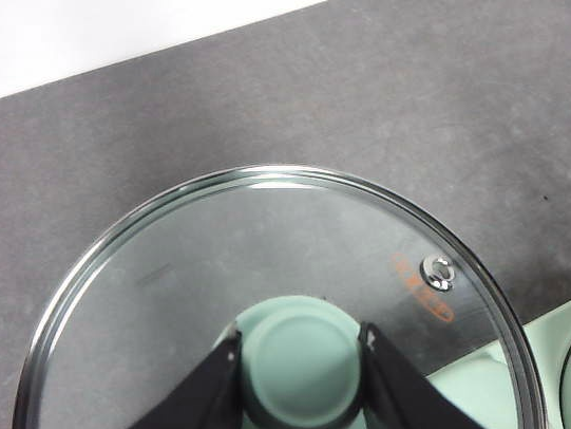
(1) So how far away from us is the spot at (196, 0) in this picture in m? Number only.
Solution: 0.451
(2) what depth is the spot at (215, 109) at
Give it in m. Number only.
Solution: 0.453
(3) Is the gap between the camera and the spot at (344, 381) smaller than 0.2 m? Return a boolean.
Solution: true
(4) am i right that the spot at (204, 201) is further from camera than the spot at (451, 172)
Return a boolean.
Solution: false
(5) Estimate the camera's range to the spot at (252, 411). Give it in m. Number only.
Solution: 0.102
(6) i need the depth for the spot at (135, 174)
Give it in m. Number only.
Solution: 0.419
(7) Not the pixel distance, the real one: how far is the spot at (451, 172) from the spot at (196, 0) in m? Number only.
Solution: 0.281
